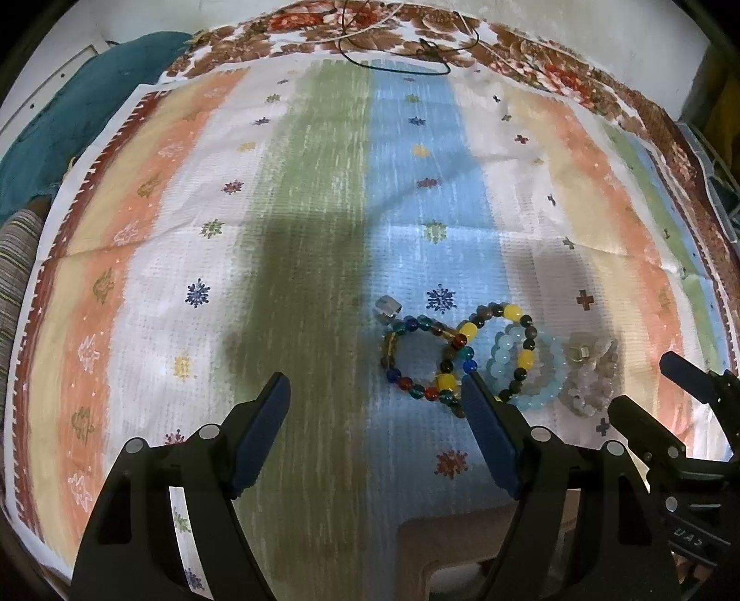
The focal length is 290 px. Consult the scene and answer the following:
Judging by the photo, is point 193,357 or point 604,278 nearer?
point 193,357

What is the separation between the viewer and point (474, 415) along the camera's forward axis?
98 millimetres

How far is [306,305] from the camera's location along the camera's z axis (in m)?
0.196

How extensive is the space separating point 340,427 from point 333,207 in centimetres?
17.2

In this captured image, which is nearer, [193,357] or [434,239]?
[193,357]

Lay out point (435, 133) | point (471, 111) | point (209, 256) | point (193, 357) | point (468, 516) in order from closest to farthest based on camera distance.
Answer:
point (468, 516) < point (193, 357) < point (209, 256) < point (435, 133) < point (471, 111)

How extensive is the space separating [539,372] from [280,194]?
0.858ft

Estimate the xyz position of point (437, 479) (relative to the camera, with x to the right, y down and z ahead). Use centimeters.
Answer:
(4.0, 11.3, 15.6)

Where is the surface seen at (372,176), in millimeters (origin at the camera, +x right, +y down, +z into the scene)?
(-3, -120, 246)

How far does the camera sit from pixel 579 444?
6.43 inches

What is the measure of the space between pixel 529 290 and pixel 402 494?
18.2 cm

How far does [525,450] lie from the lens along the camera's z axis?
2.63 inches

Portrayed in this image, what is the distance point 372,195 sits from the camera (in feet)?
0.777

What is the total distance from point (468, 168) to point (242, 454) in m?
0.295

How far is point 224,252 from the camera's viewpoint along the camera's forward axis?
20.4cm

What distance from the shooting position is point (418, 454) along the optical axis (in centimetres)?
16.2

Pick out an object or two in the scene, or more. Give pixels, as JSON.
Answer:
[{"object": "bracelets", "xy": [481, 358]}]

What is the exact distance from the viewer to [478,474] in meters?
0.157
